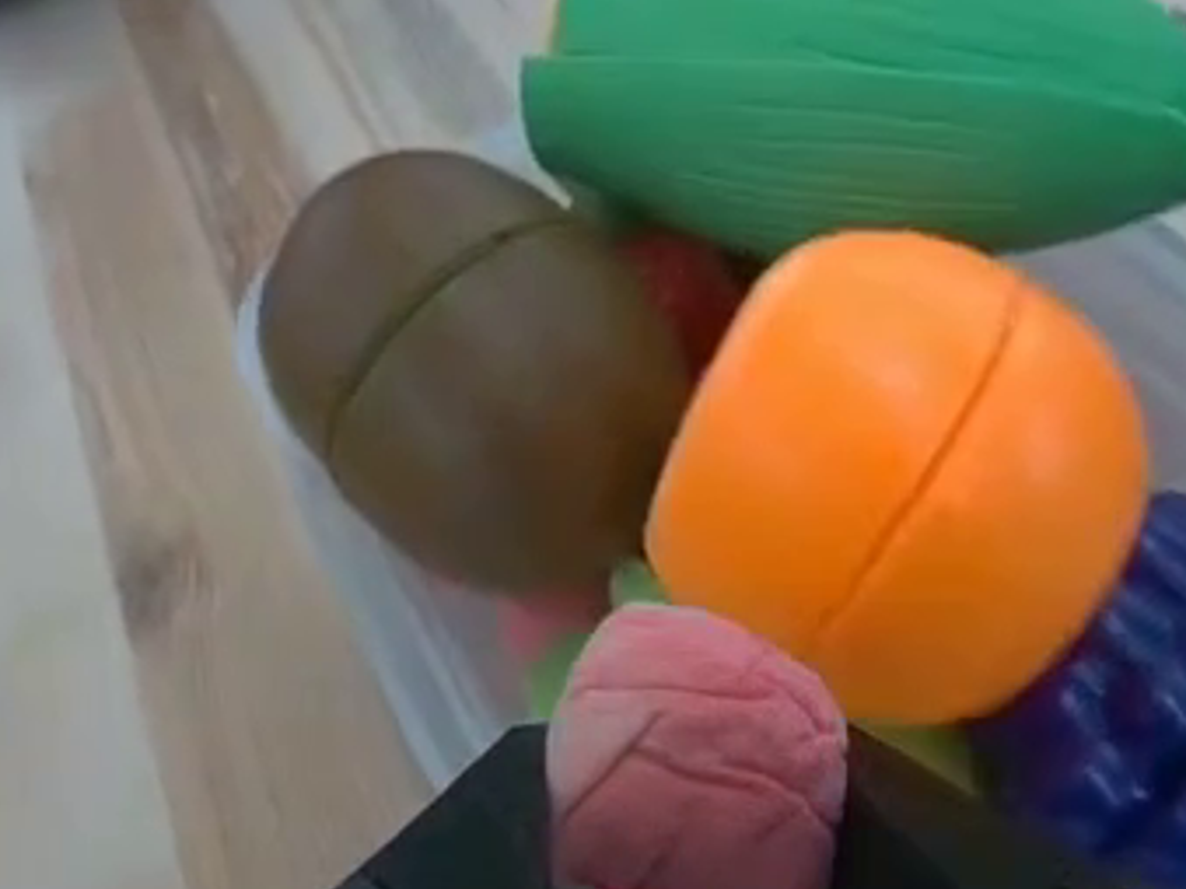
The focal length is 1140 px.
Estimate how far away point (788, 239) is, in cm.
14.8
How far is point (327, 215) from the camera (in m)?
0.151
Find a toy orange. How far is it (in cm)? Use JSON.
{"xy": [904, 481], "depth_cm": 10.5}
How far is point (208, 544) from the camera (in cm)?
23.9
